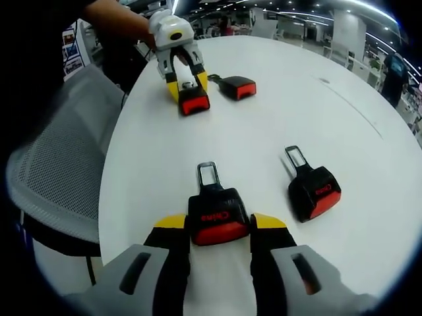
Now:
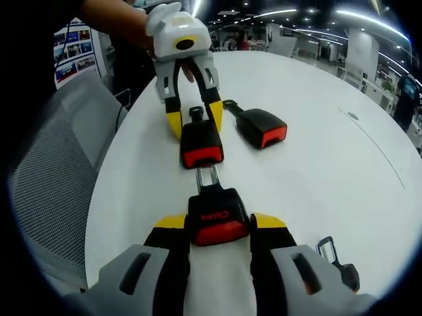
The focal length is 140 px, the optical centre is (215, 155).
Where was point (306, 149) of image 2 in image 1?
[275, 99]
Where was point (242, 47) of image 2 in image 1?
[226, 32]
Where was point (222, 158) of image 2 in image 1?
[209, 106]
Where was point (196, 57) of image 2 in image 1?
[185, 45]
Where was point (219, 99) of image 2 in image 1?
[204, 71]
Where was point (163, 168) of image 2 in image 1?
[166, 121]
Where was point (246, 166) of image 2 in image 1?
[227, 111]
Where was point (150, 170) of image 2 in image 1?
[156, 124]
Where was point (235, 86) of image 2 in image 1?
[218, 65]
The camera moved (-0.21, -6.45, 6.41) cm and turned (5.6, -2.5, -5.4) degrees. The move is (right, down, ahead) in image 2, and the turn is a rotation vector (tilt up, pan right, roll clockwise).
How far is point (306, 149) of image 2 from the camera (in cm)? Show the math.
Same point in image 1: (275, 99)
Lens distortion: too large to triangulate
Depth by eye ≈ 18.1 cm
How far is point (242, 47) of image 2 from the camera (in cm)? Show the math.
Same point in image 1: (226, 32)
Lens distortion: too large to triangulate
Depth by eye ≈ 345.2 cm
